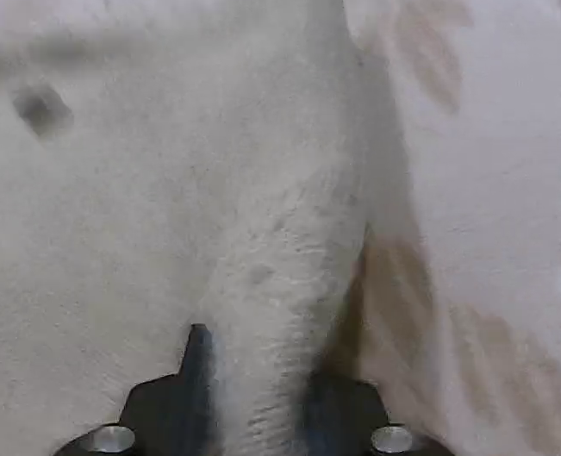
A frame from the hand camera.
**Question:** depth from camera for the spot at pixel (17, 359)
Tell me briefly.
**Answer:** 14.9cm from the camera.

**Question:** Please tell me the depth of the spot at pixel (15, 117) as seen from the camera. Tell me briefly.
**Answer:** Close to 21.2cm.

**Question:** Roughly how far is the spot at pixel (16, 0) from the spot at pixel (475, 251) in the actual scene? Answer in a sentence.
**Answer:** It comes to 32.6cm.

